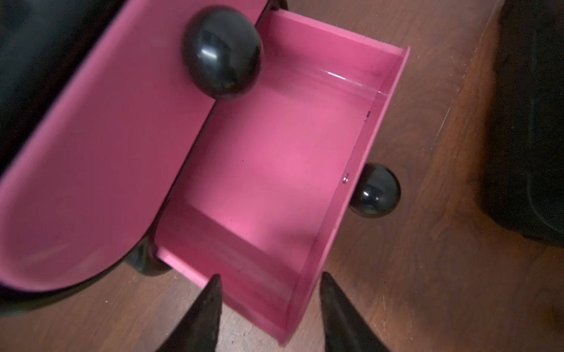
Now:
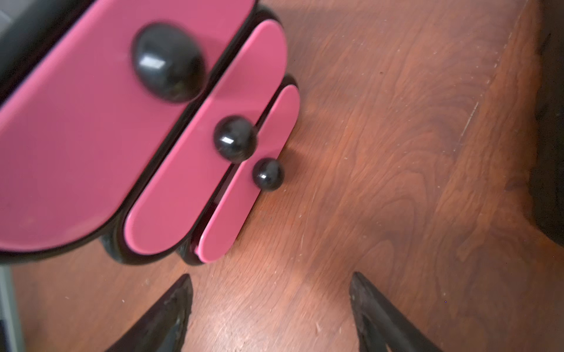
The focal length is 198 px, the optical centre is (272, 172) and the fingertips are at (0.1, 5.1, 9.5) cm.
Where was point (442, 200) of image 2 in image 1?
[421, 191]
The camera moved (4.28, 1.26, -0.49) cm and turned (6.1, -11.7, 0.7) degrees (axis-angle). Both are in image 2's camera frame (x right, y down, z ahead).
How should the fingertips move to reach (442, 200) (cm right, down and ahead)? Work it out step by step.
In image 1: (421, 191)
Lens distortion: small
With the camera's turn undone = (421, 191) rotated by (-6.1, 11.7, -0.7) degrees = (501, 217)
Parallax in x = 501 - 442 = 59 px
Pixels from centre = 501 - 272 = 229 px
Depth = (focal length · move right - pixels from centre · move ahead) / parallax = (198 · 4.28 - 229 · (-0.49)) / 59 = (847.44 - (-112.21)) / 59 = 959.65 / 59 = 16.3 cm
Right of the camera = (x - centre x) · depth / focal length = (442 - 272) · 16.3 / 198 = 14.0 cm
Down from the camera = (y - centre y) · depth / focal length = (200 - 172) · 16.3 / 198 = 2.3 cm
Offset = (right, down, depth) - fingertips = (14.0, 2.3, 16.3) - (0.1, 5.1, 9.5) = (13.9, -2.8, 6.8) cm
Between the fingers? no
